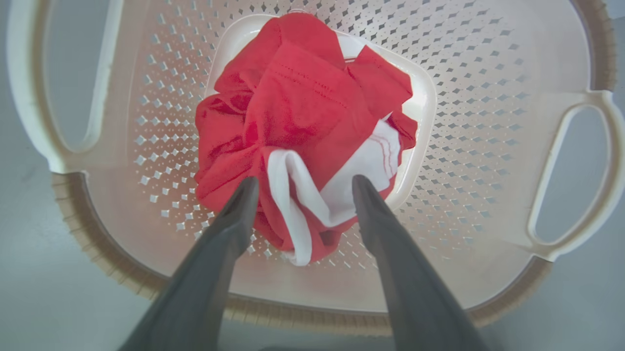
Operator: Which is closest to the camera between the surface at x=132, y=202 and the surface at x=534, y=107? Answer in a sentence.
Robot: The surface at x=132, y=202 is in front.
Operator: The surface at x=110, y=74 or the surface at x=467, y=201: which one is nearer the camera? Answer in a sentence.
Robot: It's the surface at x=110, y=74.
Operator: Could you estimate how much farther the surface at x=521, y=320 is from the camera than the basket near x=489, y=97? Roughly is fine. Tell me briefly.
Robot: Approximately 16 cm.
Operator: Which is further off, the surface at x=572, y=140 or the surface at x=537, y=73? Answer in a sentence.
Robot: The surface at x=572, y=140 is deeper.
